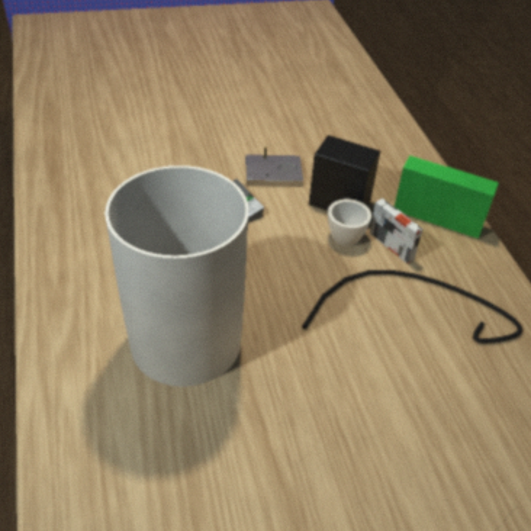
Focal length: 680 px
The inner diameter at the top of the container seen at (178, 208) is 13 cm.
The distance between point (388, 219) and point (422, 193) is 8 cm.
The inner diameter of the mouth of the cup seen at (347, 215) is 5 cm.
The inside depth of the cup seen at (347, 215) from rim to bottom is 3 cm.
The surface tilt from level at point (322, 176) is 90 degrees.
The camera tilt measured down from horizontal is 45 degrees.
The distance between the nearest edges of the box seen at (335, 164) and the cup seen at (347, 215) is 1 cm.
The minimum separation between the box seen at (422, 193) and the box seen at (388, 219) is 5 cm.
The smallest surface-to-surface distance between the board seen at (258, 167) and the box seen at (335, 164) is 2 cm.
